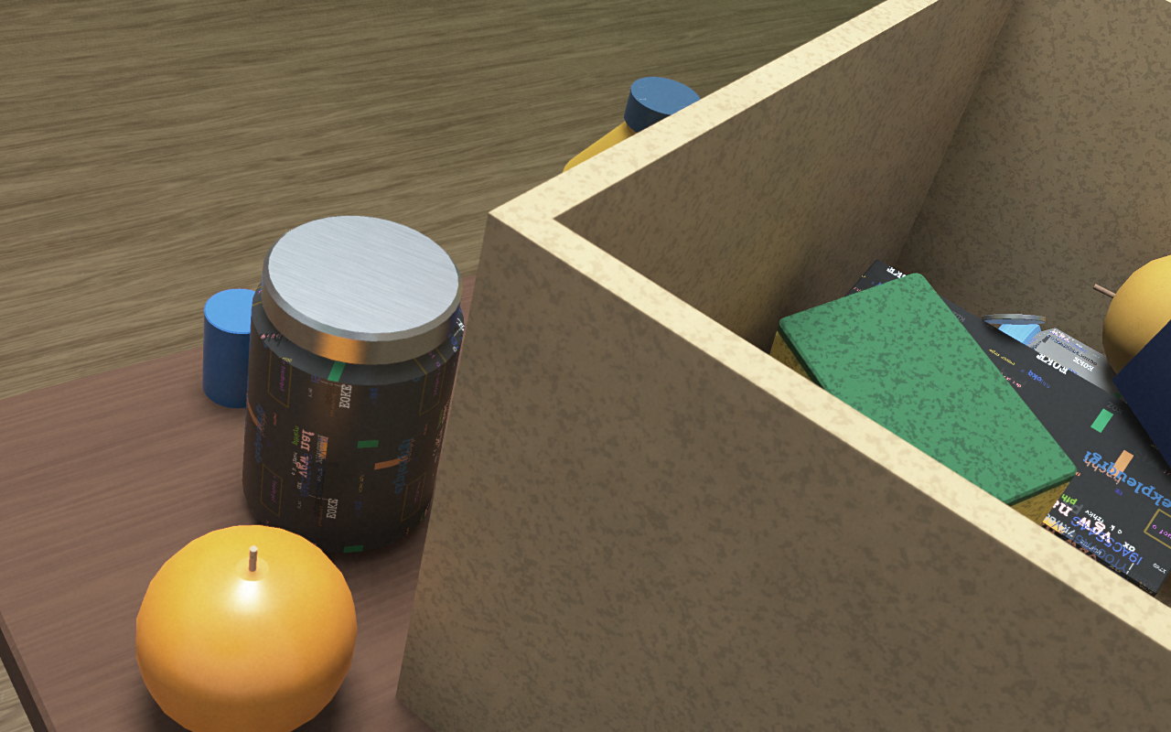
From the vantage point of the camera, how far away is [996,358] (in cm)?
53.1

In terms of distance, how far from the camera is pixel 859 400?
0.469 m

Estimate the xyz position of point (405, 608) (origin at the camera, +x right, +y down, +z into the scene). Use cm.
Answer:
(-7.1, 9.6, 51.8)

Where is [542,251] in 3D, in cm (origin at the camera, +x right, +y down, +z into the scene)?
(-1.1, -3.0, 34.0)

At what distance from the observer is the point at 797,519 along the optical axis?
32.7 cm

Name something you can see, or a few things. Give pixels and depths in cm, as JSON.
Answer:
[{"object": "cylinder", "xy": [227, 347], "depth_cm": 55.7}, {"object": "coin", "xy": [1014, 319], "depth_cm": 53.1}]

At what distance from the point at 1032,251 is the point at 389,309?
0.351 metres

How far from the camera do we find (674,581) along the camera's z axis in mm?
365

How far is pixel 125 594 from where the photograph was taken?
1.630 ft

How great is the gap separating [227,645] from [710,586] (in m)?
0.163

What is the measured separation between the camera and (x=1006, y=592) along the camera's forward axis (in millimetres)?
297

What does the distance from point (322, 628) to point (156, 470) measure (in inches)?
5.87

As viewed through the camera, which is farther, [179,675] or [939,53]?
[939,53]

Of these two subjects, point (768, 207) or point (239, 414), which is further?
point (239, 414)

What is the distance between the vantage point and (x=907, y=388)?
1.554 ft

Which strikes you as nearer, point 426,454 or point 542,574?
point 542,574

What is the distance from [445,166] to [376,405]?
1.688m

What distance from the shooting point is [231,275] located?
1.810 meters
